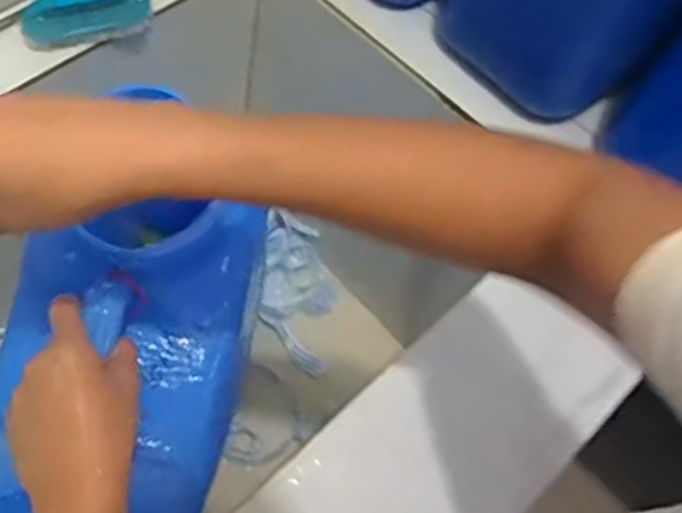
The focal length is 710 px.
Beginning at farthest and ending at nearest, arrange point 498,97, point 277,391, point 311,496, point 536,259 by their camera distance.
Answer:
point 277,391 → point 498,97 → point 311,496 → point 536,259

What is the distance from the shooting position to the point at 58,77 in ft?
2.280

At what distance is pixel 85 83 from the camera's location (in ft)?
2.300

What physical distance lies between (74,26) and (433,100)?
356 millimetres

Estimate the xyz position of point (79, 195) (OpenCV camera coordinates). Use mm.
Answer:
(-113, -26, 294)

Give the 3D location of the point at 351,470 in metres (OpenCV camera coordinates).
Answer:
(0.005, 0.151, 0.535)

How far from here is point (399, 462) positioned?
0.541 meters

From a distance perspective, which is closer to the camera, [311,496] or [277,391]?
[311,496]

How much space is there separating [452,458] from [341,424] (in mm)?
80

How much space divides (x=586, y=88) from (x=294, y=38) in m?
0.307

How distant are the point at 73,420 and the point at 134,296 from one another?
98mm

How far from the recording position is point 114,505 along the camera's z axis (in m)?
0.380

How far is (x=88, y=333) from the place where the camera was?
416 mm

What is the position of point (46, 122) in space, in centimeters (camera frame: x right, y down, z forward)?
(-12.7, -5.7, 28.9)

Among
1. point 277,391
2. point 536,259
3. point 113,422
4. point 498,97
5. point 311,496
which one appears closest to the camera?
point 536,259

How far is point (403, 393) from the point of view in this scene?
1.818 feet

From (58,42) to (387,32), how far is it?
32.7 cm

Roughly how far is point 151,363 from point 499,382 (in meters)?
0.255

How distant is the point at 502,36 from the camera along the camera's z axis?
66.8cm

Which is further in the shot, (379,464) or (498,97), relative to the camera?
(498,97)

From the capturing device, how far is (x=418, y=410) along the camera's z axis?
0.552m

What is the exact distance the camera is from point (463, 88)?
2.309ft
